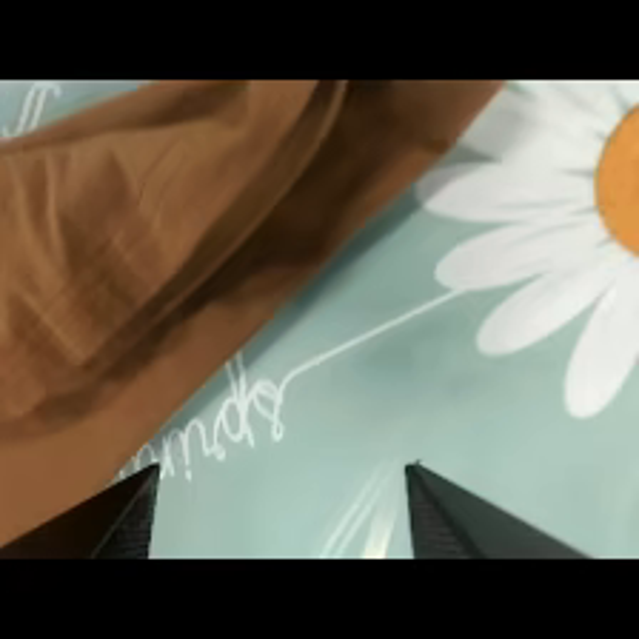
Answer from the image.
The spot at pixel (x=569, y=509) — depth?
Its depth is about 195 millimeters.

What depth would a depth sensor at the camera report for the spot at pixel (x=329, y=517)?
241 millimeters from the camera.

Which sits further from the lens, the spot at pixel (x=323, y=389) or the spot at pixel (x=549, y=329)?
The spot at pixel (x=323, y=389) is further away.

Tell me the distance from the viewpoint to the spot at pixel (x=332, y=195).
It's roughly 189 millimeters from the lens.

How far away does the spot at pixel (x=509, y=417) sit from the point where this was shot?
It's 192 millimeters away.

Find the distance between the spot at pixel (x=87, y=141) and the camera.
221 millimeters or so.

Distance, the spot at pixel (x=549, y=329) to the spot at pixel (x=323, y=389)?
Best guess: 74 millimeters.

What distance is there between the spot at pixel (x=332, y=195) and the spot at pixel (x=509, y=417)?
Close to 83 millimeters.

